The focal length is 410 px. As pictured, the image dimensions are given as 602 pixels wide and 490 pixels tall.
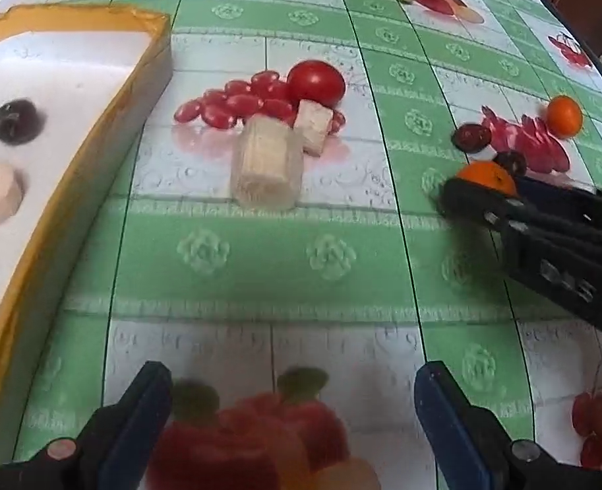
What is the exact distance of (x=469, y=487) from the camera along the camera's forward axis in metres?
0.07

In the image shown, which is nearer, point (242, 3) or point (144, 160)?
point (144, 160)

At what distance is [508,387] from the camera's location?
0.553ft

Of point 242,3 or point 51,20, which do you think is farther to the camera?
point 242,3

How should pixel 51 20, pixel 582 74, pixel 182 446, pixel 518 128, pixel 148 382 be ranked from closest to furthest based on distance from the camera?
pixel 148 382 < pixel 182 446 < pixel 51 20 < pixel 518 128 < pixel 582 74

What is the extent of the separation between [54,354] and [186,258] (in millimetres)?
71

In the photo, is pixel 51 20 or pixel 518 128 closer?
pixel 51 20

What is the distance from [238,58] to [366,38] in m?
0.10

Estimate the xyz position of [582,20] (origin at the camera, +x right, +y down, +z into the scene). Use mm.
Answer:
(1031, -828, 1047)

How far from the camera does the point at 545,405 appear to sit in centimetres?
16.7

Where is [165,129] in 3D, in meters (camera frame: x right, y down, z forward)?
(-0.072, -0.062, 0.202)

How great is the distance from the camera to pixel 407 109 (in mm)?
245

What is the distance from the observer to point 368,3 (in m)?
0.31

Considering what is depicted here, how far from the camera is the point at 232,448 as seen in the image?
137mm

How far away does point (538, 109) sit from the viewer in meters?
0.29

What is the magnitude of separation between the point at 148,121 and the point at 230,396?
0.489 ft

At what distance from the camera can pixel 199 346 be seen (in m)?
0.15

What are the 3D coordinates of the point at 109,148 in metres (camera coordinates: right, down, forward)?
(-0.084, -0.043, 0.160)

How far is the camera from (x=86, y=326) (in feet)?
0.48

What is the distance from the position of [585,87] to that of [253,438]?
1.538 feet

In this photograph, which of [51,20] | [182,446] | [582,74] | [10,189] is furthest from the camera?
[582,74]

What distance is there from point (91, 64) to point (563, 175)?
0.34 meters

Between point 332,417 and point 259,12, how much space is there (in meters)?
0.28
